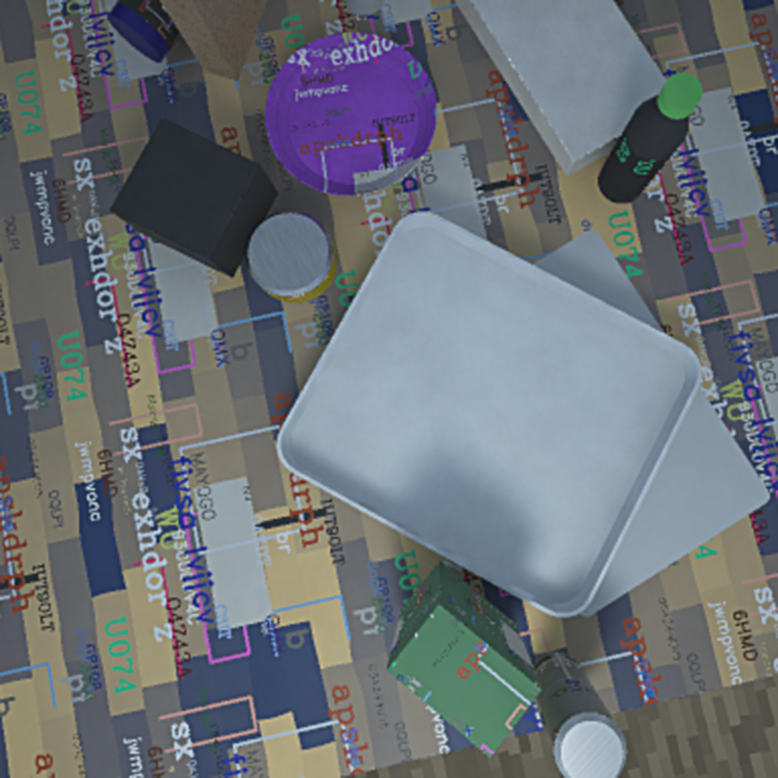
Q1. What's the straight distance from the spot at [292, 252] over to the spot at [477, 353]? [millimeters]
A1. 204 mm

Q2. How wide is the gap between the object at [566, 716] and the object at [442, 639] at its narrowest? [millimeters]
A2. 35 mm

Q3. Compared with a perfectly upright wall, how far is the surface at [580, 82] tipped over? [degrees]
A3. 90°

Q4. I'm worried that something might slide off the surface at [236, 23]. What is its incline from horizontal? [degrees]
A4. 90°

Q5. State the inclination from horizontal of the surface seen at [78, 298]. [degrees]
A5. 0°

